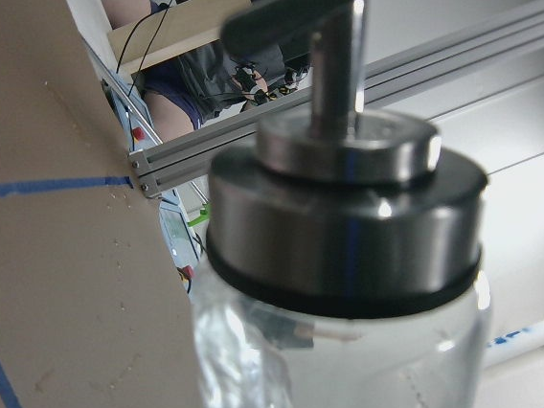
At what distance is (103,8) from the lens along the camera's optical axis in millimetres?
1281

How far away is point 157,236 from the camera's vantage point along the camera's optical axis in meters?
0.614

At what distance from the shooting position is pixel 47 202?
0.364m

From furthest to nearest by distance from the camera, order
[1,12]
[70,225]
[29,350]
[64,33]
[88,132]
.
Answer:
[64,33] > [88,132] > [1,12] > [70,225] > [29,350]

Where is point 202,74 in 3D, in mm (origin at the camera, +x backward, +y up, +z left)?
(-1555, 452, 242)

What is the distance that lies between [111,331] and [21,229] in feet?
0.400

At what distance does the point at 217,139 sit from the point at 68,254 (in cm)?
28.5

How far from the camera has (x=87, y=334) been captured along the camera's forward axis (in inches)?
13.65

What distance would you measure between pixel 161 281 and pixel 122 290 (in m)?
0.124

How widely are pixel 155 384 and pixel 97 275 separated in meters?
0.122

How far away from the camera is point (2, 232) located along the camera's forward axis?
29.4 centimetres

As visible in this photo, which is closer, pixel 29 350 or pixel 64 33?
pixel 29 350

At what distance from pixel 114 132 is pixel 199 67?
102.1 cm

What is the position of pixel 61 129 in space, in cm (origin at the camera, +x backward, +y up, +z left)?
(-44.5, 7.4, 20.9)

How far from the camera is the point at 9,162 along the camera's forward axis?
33.3 centimetres

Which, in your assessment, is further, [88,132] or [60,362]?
[88,132]

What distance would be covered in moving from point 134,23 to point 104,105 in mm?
712

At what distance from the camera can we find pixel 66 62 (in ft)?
1.726

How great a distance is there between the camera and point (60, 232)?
0.367 metres

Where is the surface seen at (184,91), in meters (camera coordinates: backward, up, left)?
(-1.571, 0.396, 0.308)

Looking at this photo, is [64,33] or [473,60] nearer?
[64,33]

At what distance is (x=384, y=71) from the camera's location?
2.043ft

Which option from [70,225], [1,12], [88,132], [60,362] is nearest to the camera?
[60,362]
